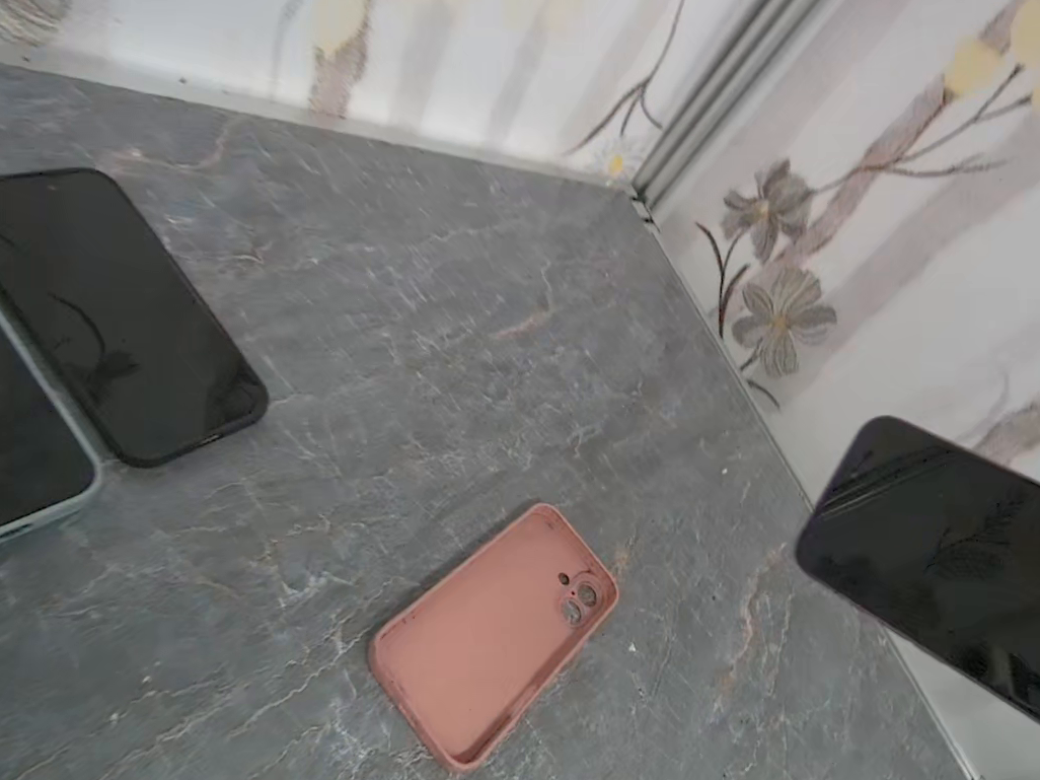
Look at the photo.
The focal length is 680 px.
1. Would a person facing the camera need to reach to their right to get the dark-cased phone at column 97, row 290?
yes
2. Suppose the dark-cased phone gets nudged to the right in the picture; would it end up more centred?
yes
